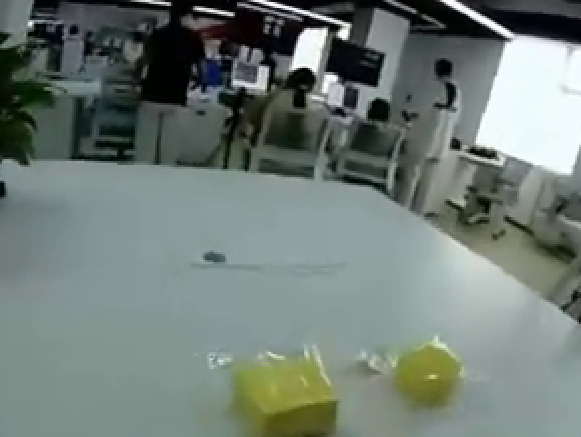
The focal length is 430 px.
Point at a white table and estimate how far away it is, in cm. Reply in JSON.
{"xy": [1, 383], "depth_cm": 30.0}
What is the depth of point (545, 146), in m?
5.028
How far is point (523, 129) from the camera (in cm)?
526.4
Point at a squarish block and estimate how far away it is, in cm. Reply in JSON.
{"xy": [288, 395], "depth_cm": 38.2}
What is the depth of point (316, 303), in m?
0.645
